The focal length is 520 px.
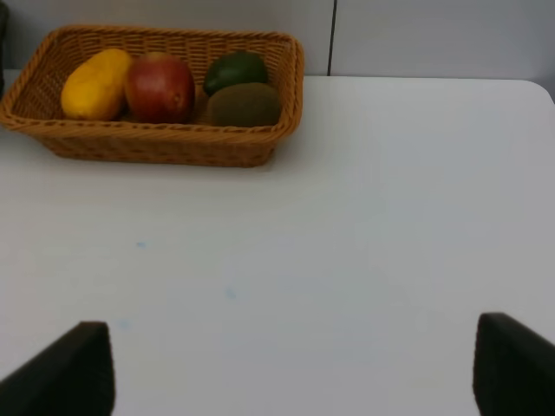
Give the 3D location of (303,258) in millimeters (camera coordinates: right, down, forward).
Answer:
(25, 42, 469)

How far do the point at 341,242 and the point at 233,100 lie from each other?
182 mm

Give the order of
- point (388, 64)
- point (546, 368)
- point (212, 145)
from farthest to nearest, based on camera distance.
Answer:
1. point (388, 64)
2. point (212, 145)
3. point (546, 368)

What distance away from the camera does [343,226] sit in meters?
0.496

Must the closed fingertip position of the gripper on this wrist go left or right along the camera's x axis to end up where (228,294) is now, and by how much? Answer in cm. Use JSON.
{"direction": "left", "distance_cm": 4.5}

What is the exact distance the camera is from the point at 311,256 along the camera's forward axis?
47.1cm

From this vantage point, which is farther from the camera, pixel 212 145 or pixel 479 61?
pixel 479 61

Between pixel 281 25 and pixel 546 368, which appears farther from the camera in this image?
pixel 281 25

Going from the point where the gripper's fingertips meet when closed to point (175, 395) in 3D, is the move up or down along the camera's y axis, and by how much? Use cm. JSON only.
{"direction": "down", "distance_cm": 10.2}

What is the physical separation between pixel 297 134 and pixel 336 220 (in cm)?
13.8

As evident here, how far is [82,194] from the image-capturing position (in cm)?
52.5

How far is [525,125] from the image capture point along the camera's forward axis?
607 millimetres

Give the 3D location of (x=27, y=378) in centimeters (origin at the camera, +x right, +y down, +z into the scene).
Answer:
(-4.3, 2.9, 9.2)

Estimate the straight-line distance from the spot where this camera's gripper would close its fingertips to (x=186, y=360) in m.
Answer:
0.301

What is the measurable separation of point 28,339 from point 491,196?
0.439 m

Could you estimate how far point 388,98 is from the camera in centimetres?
64.4

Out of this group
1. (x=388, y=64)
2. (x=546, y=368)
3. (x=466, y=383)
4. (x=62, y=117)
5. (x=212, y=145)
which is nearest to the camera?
(x=546, y=368)

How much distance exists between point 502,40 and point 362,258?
360 mm

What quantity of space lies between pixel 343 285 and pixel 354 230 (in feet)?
0.212

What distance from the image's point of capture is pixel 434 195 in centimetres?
52.6

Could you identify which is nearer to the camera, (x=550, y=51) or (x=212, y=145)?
(x=212, y=145)

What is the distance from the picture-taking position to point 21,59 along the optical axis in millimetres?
679

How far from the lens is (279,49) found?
2.061 ft

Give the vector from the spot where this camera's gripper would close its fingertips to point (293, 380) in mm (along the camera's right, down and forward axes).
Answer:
(9, 94, 269)

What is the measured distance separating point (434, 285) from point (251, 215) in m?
0.179

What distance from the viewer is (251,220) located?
1.643ft

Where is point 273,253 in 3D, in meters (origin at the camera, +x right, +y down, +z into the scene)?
(-0.002, 0.038, 0.473)
